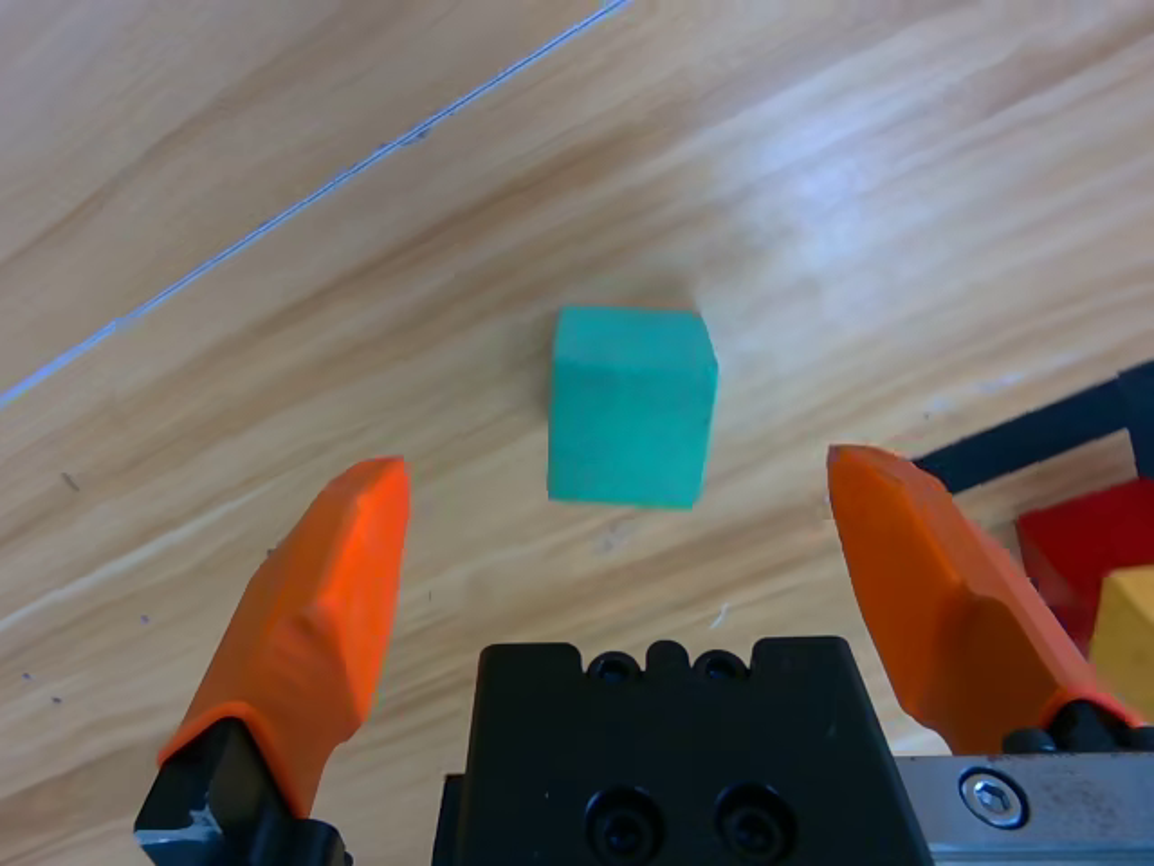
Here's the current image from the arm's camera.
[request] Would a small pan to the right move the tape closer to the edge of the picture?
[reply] no
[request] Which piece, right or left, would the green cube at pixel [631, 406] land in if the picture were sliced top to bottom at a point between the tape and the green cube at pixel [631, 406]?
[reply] left
